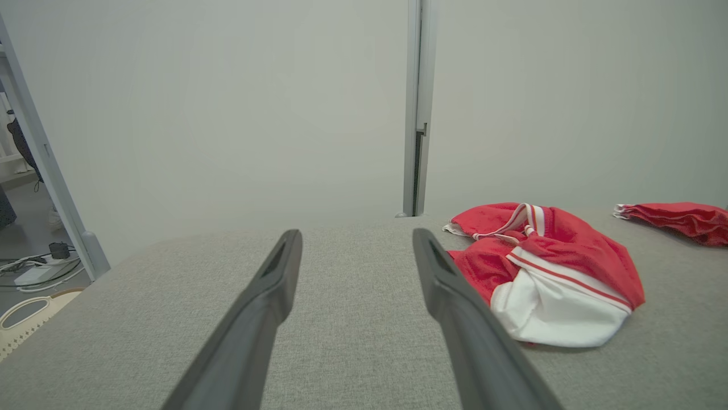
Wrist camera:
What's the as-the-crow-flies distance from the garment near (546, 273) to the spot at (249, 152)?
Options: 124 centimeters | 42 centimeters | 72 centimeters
72 centimeters
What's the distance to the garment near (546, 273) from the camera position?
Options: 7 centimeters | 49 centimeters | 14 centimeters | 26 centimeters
26 centimeters
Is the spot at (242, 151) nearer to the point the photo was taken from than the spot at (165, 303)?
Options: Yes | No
No
